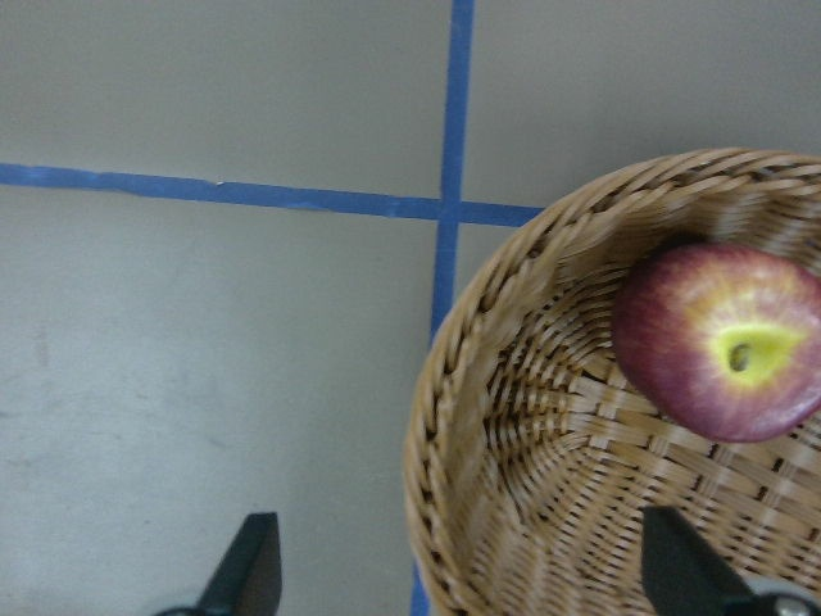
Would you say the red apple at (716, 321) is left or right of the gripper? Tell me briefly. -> Right.
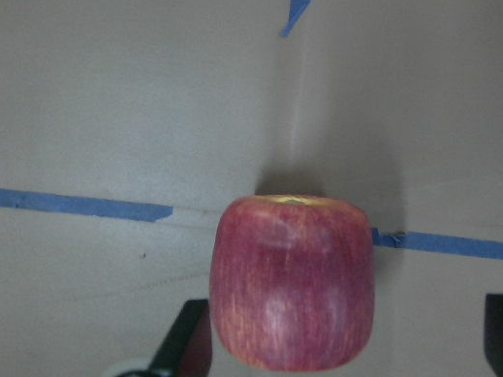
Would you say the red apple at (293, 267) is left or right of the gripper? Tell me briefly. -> Left.
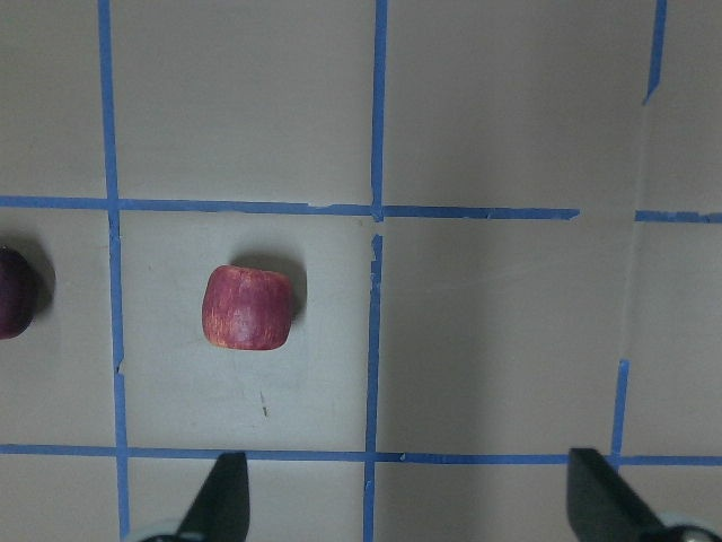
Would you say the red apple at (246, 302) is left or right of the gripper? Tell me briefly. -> Left.
